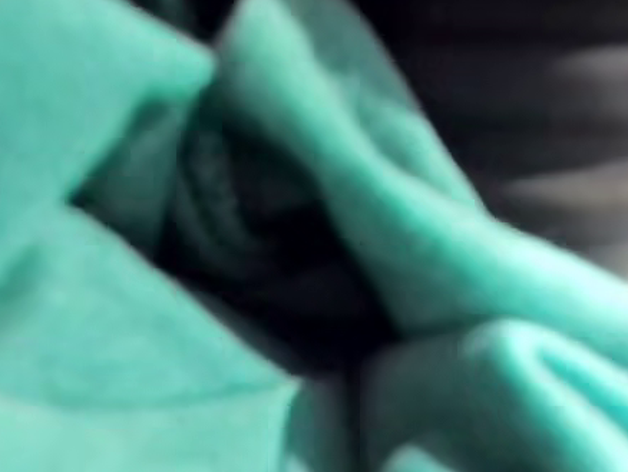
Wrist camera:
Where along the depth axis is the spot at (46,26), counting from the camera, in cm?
approximately 9.9 cm

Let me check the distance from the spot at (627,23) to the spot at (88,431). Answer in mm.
approximately 137 mm

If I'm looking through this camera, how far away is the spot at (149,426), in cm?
approximately 10.5 cm

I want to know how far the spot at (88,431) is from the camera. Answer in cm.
approximately 9.5 cm

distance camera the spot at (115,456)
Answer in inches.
approximately 3.8 in

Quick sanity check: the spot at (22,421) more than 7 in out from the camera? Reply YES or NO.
NO

